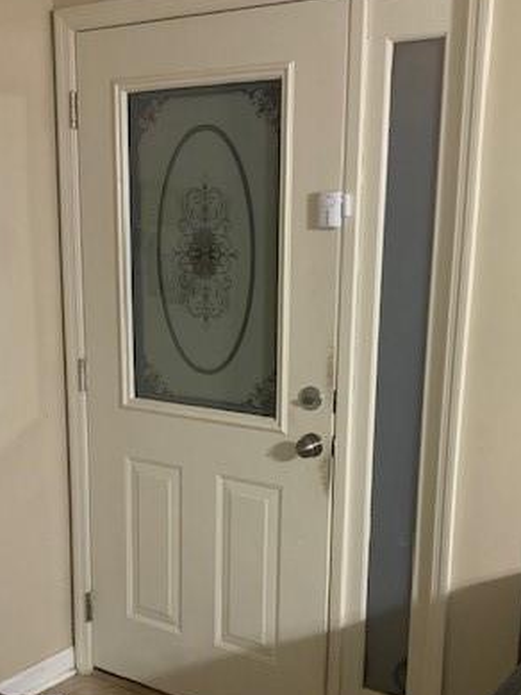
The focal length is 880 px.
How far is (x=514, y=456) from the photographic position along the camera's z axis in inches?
81.0

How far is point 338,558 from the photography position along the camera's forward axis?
7.72 ft

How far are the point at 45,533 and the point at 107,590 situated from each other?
0.28 meters

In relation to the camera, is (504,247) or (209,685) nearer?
(504,247)

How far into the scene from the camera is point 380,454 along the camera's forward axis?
228 cm

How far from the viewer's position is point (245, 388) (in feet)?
8.23

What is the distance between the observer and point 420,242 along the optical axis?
2173 mm

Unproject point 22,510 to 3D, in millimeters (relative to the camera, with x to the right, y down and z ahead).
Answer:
(-740, 505, 2714)

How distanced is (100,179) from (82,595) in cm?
133

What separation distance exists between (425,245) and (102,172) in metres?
1.03

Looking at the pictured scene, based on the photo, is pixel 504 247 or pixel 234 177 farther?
pixel 234 177

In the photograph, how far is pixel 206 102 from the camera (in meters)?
2.48

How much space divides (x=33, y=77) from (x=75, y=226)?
0.43 metres

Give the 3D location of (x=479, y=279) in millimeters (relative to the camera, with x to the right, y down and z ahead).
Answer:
(510, -156, 2078)

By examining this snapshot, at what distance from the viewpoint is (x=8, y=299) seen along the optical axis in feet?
8.58

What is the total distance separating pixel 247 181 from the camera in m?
2.44

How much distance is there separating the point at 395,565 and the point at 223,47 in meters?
1.43

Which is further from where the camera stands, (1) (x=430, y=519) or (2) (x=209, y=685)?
(2) (x=209, y=685)

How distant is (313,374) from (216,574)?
0.71 metres

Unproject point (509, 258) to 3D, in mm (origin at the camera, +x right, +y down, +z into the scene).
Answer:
(567, -201, 2033)

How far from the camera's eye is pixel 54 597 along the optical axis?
9.33 ft
